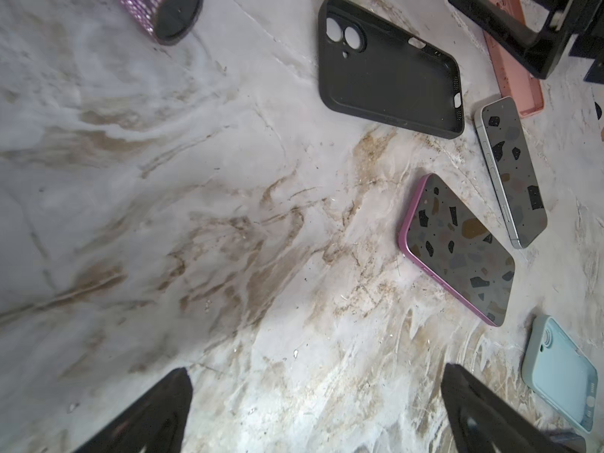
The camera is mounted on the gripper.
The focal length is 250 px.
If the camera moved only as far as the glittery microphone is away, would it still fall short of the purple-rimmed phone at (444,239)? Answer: Yes
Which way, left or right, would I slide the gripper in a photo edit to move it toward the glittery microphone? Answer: Left
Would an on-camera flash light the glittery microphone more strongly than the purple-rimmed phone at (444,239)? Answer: Yes
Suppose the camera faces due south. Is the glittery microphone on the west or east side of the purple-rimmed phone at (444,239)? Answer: East
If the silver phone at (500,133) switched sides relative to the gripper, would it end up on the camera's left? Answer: Yes
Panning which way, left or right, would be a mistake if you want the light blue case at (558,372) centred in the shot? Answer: Left
